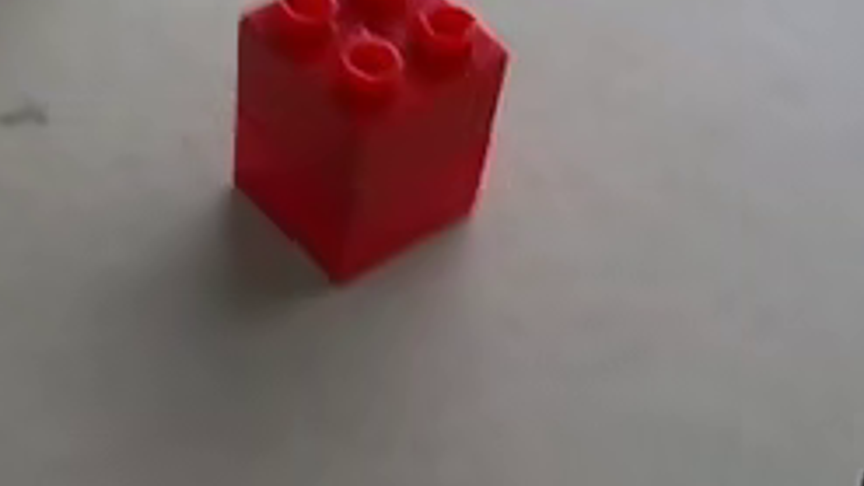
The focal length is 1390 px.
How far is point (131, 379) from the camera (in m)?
0.208
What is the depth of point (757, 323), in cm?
21.8
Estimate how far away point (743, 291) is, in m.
0.221
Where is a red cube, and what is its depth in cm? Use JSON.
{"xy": [369, 75], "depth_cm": 20.4}
